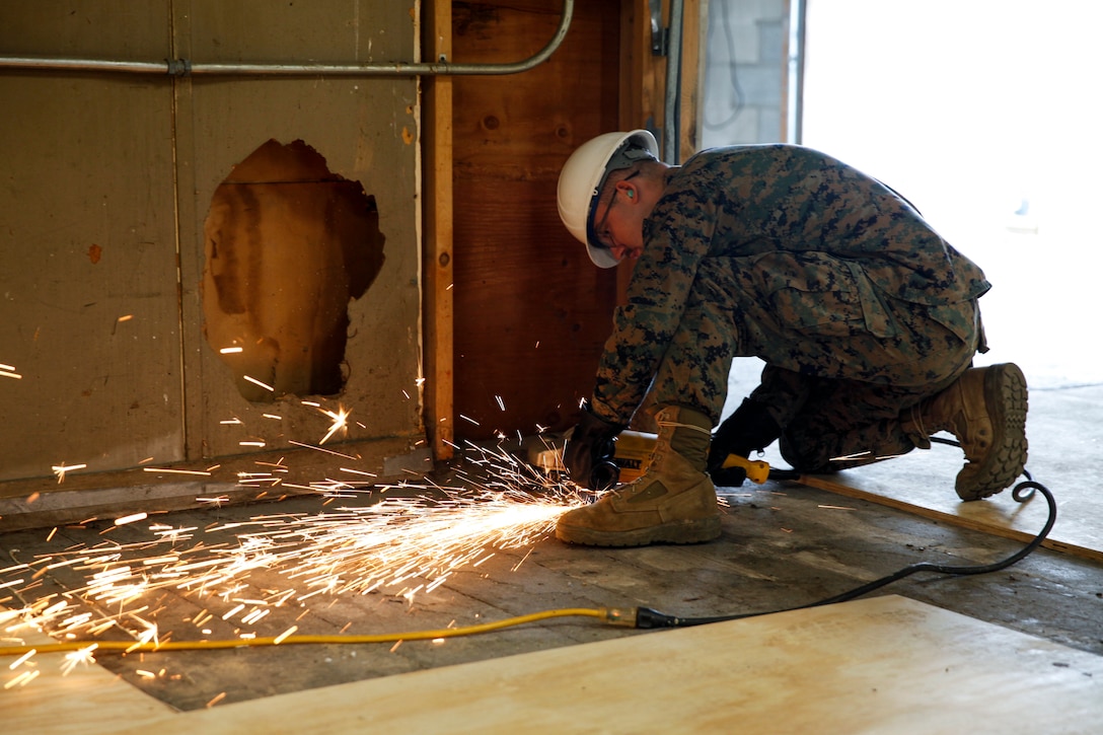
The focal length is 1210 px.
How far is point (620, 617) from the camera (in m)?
2.348
